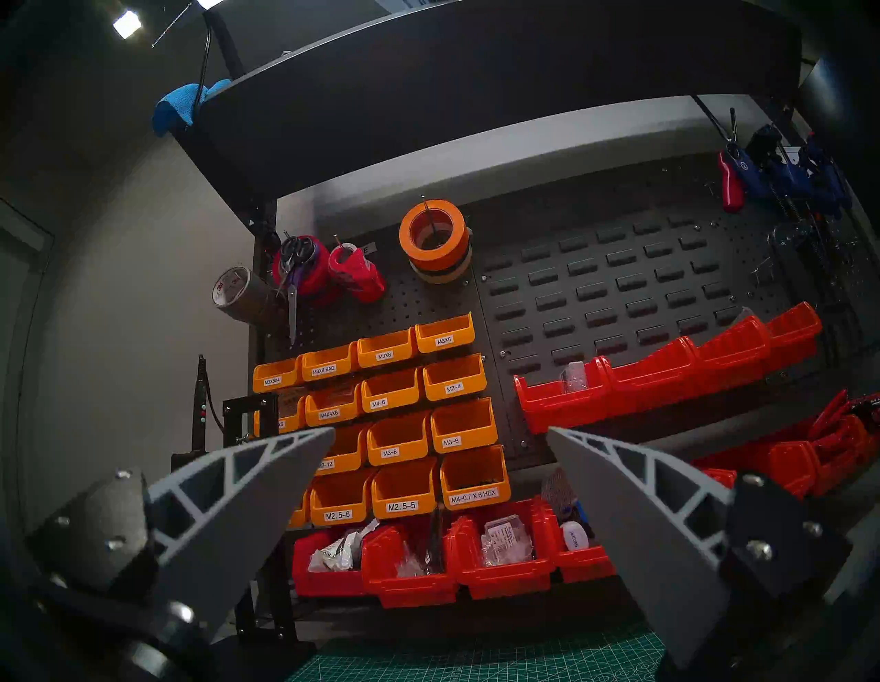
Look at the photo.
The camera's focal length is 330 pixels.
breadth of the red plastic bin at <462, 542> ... 10.5 cm
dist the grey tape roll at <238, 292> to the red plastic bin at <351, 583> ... 46.8 cm
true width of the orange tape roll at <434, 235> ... 10.6 cm
